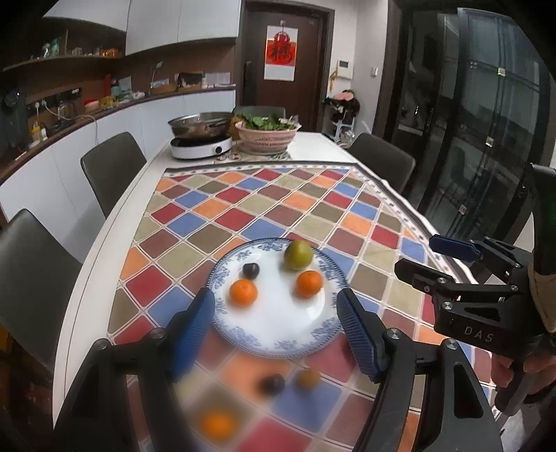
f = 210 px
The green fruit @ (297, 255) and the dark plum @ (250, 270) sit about 7.7 centimeters from each other.
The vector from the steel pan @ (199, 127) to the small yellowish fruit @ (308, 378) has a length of 75.6 centimeters.
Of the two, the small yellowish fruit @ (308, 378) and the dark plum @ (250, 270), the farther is the dark plum.
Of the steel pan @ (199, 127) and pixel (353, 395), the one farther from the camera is the steel pan @ (199, 127).
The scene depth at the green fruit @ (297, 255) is 33.0 centimeters.
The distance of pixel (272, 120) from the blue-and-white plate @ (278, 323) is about 82.1 centimeters.
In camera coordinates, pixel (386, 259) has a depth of 39.2 centimeters.
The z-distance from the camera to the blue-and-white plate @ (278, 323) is 28.0 centimeters.
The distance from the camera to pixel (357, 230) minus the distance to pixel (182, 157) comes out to -23.6 centimeters.
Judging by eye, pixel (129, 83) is 132.1 centimeters from the camera.
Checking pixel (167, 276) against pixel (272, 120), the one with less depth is pixel (167, 276).
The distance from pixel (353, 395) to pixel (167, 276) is 33.6 centimeters.
